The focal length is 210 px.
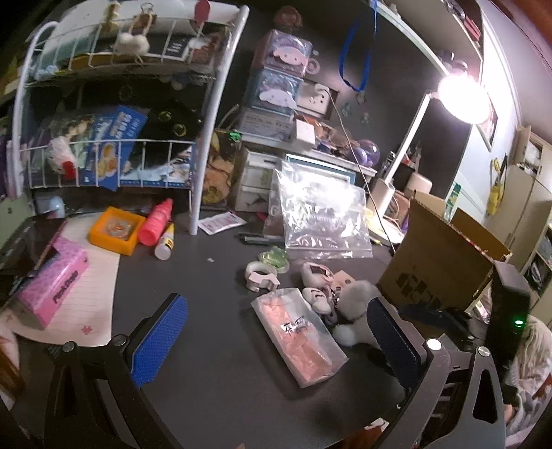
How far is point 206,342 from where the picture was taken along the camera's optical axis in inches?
7.15

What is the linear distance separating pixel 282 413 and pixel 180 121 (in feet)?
1.170

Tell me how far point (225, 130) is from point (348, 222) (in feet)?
0.971

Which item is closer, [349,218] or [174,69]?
[174,69]

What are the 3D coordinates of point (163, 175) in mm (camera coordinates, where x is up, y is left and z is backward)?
(86, 161, -269)

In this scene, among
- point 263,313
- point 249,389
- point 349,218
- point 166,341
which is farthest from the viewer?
point 349,218

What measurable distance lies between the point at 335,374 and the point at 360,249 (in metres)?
0.285

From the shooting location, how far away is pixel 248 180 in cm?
39.7

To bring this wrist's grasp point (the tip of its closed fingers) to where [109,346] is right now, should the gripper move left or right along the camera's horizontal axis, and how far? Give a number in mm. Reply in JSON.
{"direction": "left", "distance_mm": 65}

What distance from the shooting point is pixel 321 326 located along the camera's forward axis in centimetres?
22.3

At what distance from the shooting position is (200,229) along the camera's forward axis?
33.8cm

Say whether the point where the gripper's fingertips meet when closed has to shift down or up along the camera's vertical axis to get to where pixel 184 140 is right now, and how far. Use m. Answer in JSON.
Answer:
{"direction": "up", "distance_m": 0.165}

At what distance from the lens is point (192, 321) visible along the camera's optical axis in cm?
19.7

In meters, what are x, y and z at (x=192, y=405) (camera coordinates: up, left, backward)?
(-0.140, 0.068, -0.123)

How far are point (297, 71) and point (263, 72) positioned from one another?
70mm

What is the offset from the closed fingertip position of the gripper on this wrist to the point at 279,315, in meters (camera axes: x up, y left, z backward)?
(-0.053, -0.005, -0.091)

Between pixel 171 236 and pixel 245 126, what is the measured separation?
0.228 meters

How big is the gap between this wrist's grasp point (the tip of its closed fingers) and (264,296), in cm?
10.7

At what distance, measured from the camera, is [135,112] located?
0.206 m

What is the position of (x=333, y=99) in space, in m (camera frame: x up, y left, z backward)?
(0.392, -0.169, -0.509)

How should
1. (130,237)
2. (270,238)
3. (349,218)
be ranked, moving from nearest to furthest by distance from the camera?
(130,237)
(270,238)
(349,218)

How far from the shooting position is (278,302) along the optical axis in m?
0.236

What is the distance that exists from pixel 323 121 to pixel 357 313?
0.535m

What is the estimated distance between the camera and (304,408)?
146 millimetres

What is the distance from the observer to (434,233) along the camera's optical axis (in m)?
0.221

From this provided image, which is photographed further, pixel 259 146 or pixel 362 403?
pixel 259 146

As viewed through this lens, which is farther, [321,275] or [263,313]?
[321,275]
